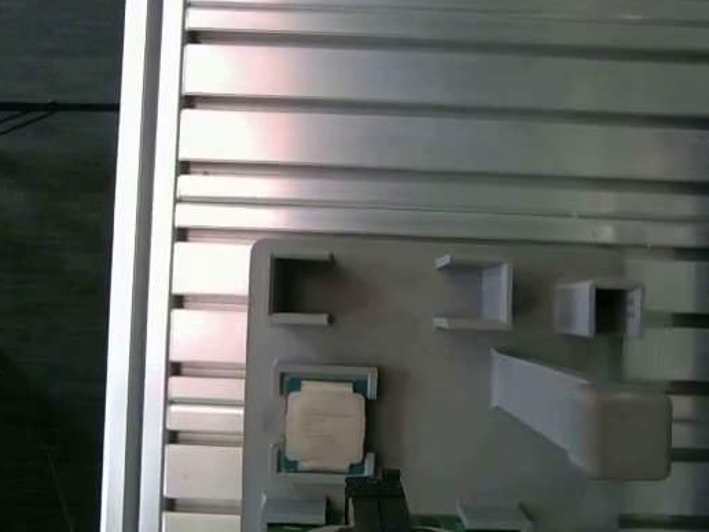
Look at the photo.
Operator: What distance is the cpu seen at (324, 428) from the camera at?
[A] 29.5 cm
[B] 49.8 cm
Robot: A
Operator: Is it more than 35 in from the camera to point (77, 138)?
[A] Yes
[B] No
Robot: A
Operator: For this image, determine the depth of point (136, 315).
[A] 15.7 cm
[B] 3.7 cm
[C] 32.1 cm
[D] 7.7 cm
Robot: C
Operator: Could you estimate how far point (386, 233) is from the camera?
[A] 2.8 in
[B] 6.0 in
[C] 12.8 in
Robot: C
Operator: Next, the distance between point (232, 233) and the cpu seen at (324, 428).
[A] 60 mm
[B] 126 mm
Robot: B
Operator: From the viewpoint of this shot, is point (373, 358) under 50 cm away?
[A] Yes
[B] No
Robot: A
